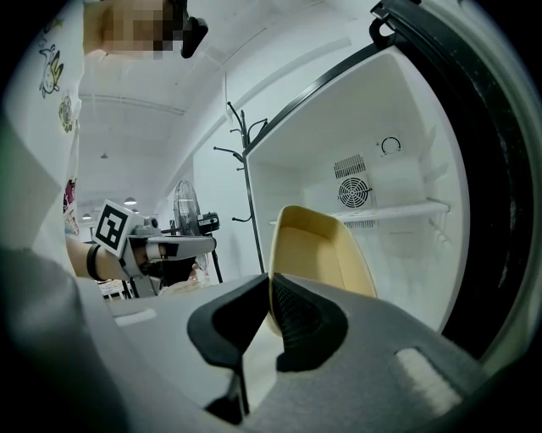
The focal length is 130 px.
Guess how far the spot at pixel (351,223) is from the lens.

about 32.7 cm

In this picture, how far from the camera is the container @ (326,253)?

about 16.8 cm

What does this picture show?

A wide-angle wrist view shows black gripper fingers at a pale yellow container in front of an open, white-lined fridge, with a person, another gripper device bearing a square marker, a fan and a coat rack also in view.

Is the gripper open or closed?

The gripper looks closed, or nearly so, on the edge of the container.

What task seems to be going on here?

Moving a container into or out of a fridge.

